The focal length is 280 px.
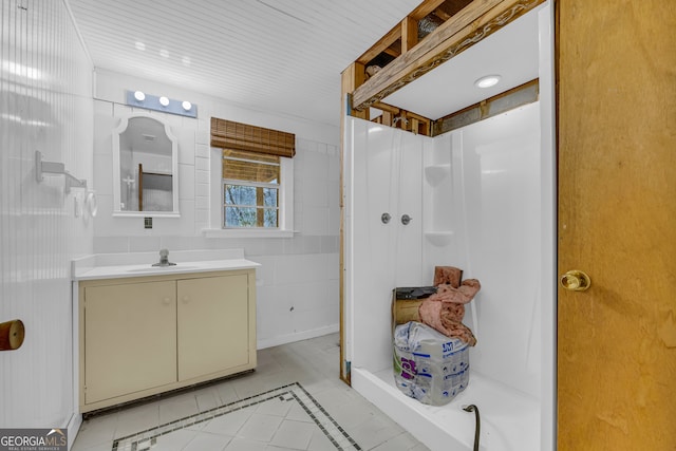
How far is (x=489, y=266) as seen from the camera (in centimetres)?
205

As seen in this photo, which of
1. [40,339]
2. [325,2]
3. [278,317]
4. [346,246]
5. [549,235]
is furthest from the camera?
[278,317]

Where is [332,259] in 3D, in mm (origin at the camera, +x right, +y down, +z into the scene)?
(-68, 394, 3264)

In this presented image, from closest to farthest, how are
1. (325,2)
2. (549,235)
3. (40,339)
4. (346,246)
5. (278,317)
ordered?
(549,235)
(40,339)
(325,2)
(346,246)
(278,317)

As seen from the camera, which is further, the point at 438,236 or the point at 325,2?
the point at 438,236

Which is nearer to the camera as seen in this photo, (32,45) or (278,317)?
(32,45)

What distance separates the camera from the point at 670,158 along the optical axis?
729mm

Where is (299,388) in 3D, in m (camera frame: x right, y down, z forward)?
(-0.28, 1.19, 2.04)

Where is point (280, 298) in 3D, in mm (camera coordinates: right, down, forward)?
(-597, 756, 2902)

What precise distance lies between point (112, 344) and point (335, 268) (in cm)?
207

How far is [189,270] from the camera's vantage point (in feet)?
6.42

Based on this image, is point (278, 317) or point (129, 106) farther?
point (278, 317)

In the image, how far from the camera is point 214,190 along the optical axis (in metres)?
2.58

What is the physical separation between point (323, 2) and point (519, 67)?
1.17 meters

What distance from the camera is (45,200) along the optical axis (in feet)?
4.00

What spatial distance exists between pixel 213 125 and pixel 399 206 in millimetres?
1802

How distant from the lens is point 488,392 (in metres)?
1.84

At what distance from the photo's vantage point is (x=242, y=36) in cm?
178

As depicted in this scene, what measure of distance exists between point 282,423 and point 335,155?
8.45ft

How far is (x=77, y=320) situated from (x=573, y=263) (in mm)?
2430

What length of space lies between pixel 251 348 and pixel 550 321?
6.53 ft

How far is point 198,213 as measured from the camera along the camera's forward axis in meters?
2.51

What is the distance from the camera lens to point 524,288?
1.86 metres
